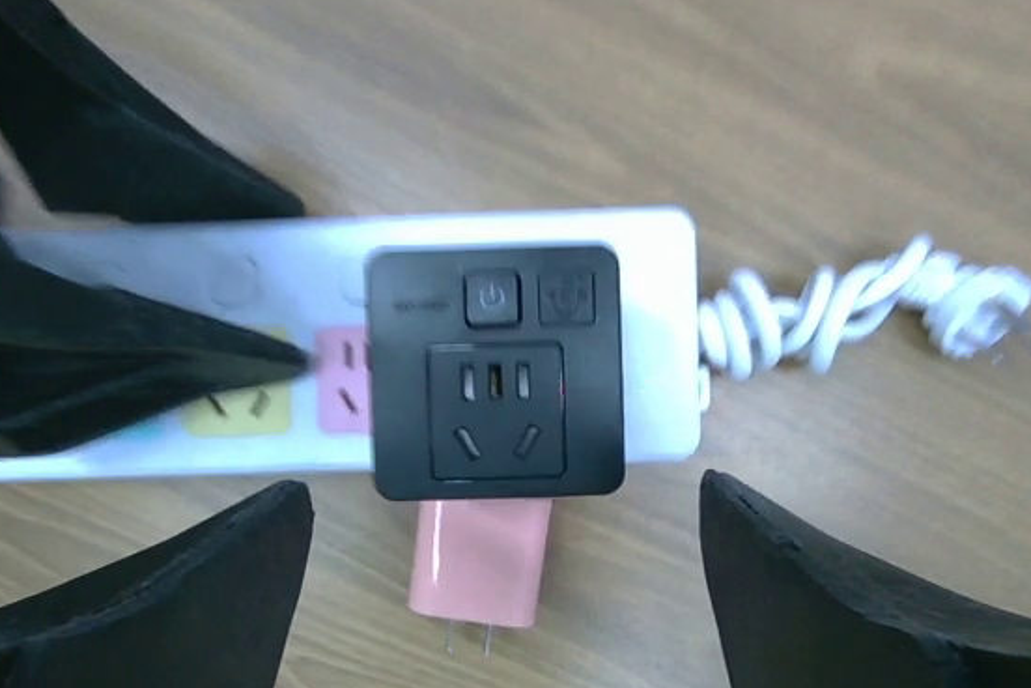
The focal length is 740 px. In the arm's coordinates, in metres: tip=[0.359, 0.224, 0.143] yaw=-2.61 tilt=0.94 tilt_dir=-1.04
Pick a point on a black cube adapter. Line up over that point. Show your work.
Black cube adapter: pixel (497, 376)
Where the gripper would land: (505, 488)
Gap right in the image ≈ -0.001 m
Gap up in the image ≈ 0.026 m
Image right, in the arm's axes = (cos(yaw), sin(yaw)) = (cos(-2.61), sin(-2.61)) = (-0.862, -0.507)
Image up, in the arm's axes = (-sin(yaw), cos(yaw)) = (0.507, -0.862)
Move = gap right × image right + gap up × image up = -0.001 × (-0.862, -0.507) + 0.026 × (0.507, -0.862) = (0.014, -0.022) m
Target = tip + move = (0.359, 0.224) + (0.014, -0.022) = (0.373, 0.202) m
Length of the move = √(0.014² + (-0.022)²) = 0.026 m
Lined up to begin with (within 0.02 m)? 0.026 ≥ 0.02, so no
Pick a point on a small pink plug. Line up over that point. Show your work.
Small pink plug: pixel (480, 548)
Where the gripper would land: (505, 488)
Gap right in the image ≈ -0.010 m
Gap up in the image ≈ -0.022 m
Image right, in the arm's axes = (cos(yaw), sin(yaw)) = (cos(-2.61), sin(-2.61)) = (-0.862, -0.507)
Image up, in the arm's axes = (-sin(yaw), cos(yaw)) = (0.507, -0.862)
Move = gap right × image right + gap up × image up = -0.010 × (-0.862, -0.507) + (-0.022) × (0.507, -0.862) = (-0.003, 0.024) m
Target = tip + move = (0.359, 0.224) + (-0.003, 0.024) = (0.356, 0.248) m
Length of the move = √((-0.003)² + 0.024²) = 0.024 m
Lined up to begin with (within 0.02 m)? 0.024 ≥ 0.02, so no
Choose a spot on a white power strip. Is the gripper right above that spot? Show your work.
White power strip: pixel (286, 277)
Where the gripper would land: (505, 488)
Gap right in the image ≈ -0.068 m
Gap up in the image ≈ 0.063 m
Image right, in the arm's axes = (cos(yaw), sin(yaw)) = (cos(-2.61), sin(-2.61)) = (-0.862, -0.507)
Image up, in the arm's axes = (-sin(yaw), cos(yaw)) = (0.507, -0.862)
Move = gap right × image right + gap up × image up = -0.068 × (-0.862, -0.507) + 0.063 × (0.507, -0.862) = (0.091, -0.020) m
Target = tip + move = (0.359, 0.224) + (0.091, -0.020) = (0.450, 0.204) m
Length of the move = √(0.091² + (-0.020)²) = 0.093 m
Lined up (within 0.02 m)? 0.093 ≥ 0.02, so no
